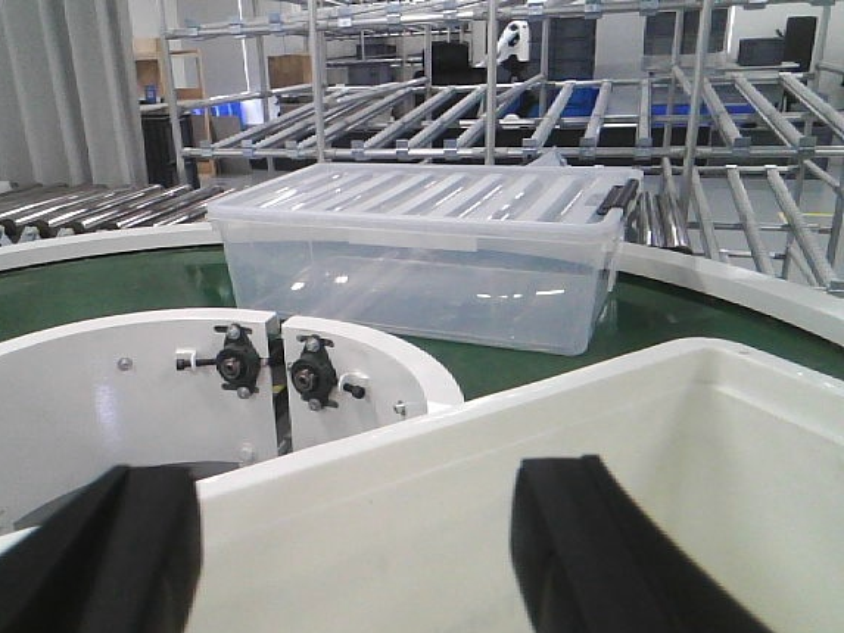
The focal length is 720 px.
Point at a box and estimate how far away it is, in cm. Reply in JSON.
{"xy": [495, 256], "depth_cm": 90.2}
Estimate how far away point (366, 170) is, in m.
1.291
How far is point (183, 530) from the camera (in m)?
0.105
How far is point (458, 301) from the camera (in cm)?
95.4
